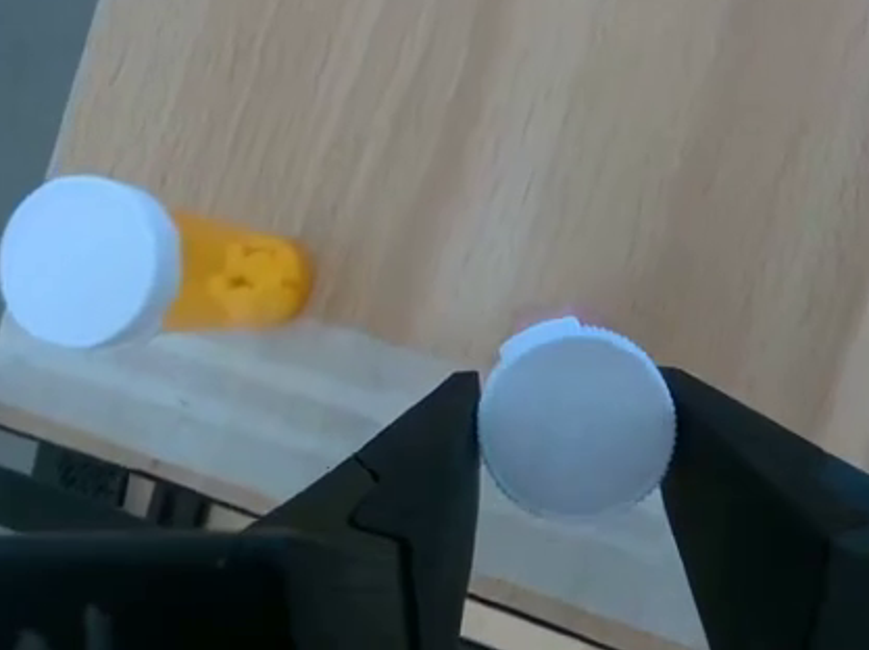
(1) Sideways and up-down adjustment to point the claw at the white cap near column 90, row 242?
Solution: left 7.2 cm, then up 2.7 cm
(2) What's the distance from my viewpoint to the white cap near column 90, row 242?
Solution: 10.1 cm
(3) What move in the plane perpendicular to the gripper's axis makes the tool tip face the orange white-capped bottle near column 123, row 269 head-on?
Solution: left 6.7 cm, then up 2.3 cm
